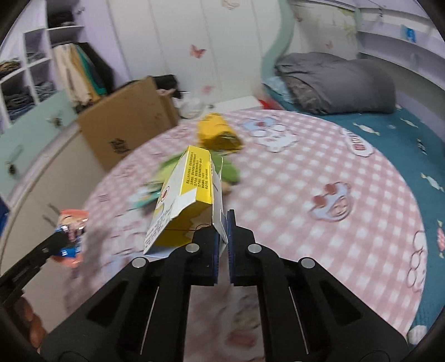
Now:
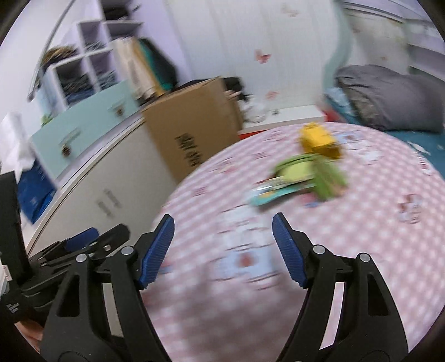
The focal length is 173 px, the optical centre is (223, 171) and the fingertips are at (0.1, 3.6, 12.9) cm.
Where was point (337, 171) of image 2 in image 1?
[229, 164]
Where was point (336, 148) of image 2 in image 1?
[232, 137]
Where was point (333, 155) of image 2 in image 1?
[231, 146]
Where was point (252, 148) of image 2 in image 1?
[155, 148]
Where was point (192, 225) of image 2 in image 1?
[93, 232]
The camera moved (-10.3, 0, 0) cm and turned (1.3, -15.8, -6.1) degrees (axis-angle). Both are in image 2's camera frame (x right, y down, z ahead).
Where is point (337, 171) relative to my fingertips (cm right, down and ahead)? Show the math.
Same point in image 1: (229, 164)
Lens distortion: too large to triangulate
Estimated depth: about 21.0 cm
Right of the camera: about 16.5 cm
Down from the camera: about 0.1 cm
From the fingertips = (right, down, depth) - fingertips = (16.5, 0.1, 21.0) - (0.1, 3.6, 12.9) = (16.4, -3.5, 8.1) cm
Between the fingers? no
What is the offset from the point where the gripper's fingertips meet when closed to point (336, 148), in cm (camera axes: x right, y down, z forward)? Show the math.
Same point in image 1: (232, 137)
Lens distortion: too large to triangulate
Estimated depth: about 23.8 cm
Right of the camera: about 18.7 cm
Down from the camera: about -3.8 cm
From the fingertips = (right, down, depth) - fingertips = (18.7, -3.8, 23.8) - (0.1, 3.6, 12.9) = (18.6, -7.4, 10.9) cm
Between the fingers? no
